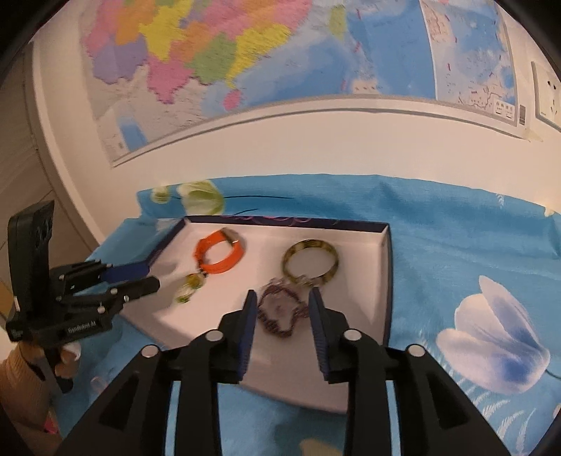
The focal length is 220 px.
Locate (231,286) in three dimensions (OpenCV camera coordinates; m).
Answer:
(-0.056, 0.049, 0.234)

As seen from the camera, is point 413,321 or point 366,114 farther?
point 366,114

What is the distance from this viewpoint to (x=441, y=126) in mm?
182

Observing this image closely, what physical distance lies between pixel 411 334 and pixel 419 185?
0.635 ft

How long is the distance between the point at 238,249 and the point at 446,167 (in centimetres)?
29.6

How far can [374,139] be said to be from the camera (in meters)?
0.237

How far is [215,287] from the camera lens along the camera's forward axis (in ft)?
0.778

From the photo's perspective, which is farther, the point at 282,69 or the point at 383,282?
the point at 282,69

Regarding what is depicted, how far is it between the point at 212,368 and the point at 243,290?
0.544 feet

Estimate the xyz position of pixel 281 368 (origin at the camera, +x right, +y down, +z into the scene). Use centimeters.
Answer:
(-0.1, 10.4, 15.6)

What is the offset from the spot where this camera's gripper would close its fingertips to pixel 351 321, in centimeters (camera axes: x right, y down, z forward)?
(6.0, 3.3, 4.6)

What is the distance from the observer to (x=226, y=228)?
0.280 metres

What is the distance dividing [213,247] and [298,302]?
6.17 inches

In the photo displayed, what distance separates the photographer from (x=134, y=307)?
23.6 centimetres

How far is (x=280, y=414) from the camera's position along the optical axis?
0.415 feet

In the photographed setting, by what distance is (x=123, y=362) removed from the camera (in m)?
0.174

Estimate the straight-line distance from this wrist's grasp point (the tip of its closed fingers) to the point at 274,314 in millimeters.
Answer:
64

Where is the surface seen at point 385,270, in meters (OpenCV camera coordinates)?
(0.100, 0.027, 0.189)

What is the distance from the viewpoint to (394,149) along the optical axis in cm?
23.3

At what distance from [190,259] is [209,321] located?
0.112 metres

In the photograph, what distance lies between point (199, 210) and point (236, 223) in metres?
0.167

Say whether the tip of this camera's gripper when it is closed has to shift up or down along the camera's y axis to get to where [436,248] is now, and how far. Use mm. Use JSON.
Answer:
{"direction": "up", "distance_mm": 30}

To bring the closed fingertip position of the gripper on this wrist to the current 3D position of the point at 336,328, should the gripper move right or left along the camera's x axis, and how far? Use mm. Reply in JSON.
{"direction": "right", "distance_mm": 22}

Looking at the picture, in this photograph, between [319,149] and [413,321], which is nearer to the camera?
[413,321]

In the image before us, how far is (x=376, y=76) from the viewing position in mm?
179

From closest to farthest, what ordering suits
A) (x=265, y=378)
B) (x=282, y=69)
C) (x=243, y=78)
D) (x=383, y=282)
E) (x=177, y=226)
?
(x=265, y=378), (x=383, y=282), (x=282, y=69), (x=243, y=78), (x=177, y=226)

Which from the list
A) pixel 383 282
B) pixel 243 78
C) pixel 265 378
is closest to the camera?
pixel 265 378
